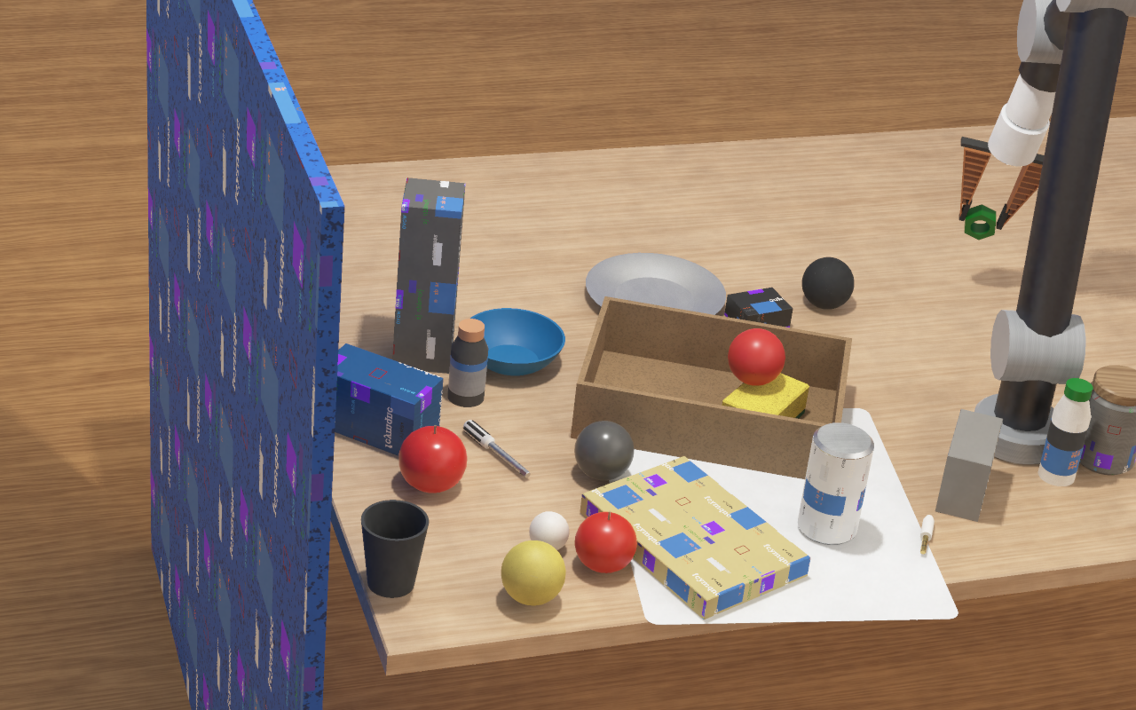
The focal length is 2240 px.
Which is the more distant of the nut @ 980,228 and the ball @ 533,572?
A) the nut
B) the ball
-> A
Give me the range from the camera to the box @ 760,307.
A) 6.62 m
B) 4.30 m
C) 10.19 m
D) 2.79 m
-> D
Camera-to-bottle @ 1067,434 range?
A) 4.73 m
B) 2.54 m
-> B
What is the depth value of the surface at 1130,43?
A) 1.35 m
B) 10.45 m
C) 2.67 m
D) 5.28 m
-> D
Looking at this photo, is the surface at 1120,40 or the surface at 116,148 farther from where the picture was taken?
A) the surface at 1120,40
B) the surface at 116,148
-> B
